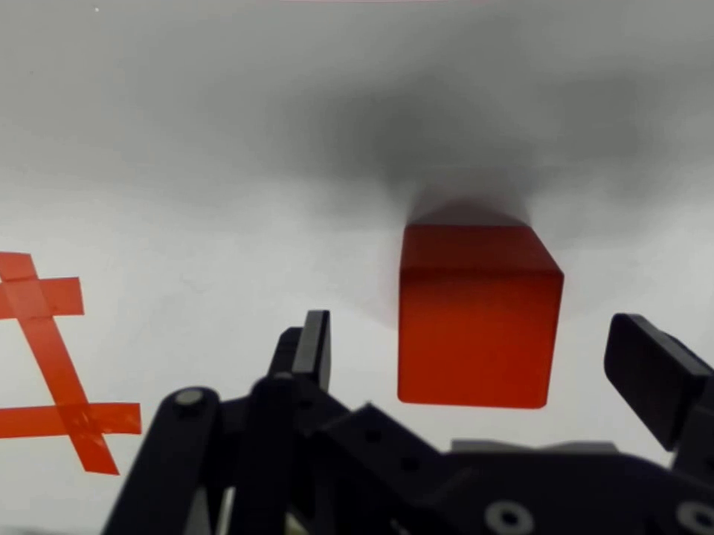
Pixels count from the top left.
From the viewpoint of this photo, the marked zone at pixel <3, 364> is 9.8 inches away.
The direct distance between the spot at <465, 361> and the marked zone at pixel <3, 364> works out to 8.8 inches.
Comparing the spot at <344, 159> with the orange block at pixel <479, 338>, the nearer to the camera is the orange block at pixel <479, 338>.
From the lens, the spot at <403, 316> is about 6.3 inches away.
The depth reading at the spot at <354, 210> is 8.0 inches.
